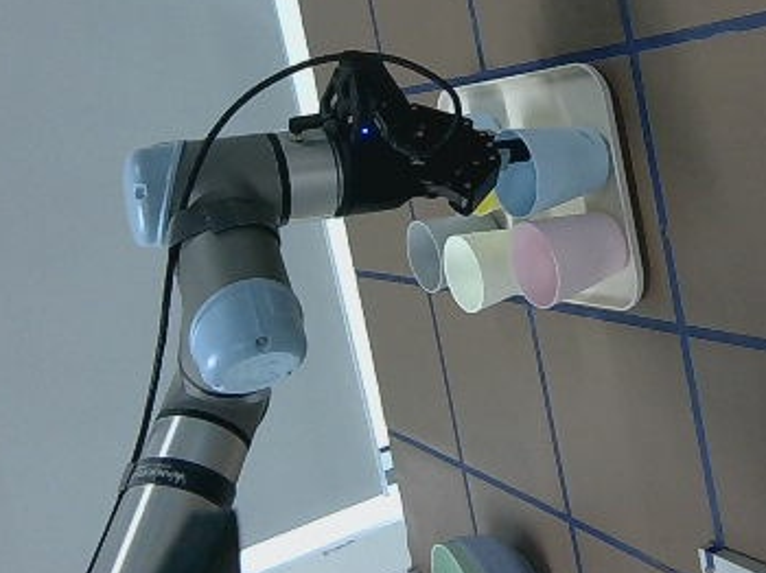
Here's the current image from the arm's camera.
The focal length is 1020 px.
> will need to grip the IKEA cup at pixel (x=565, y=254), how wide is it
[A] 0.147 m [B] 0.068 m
B
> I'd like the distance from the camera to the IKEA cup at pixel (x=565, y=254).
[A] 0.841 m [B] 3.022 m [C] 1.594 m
A
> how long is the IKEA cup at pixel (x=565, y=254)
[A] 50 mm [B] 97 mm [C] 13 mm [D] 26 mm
B
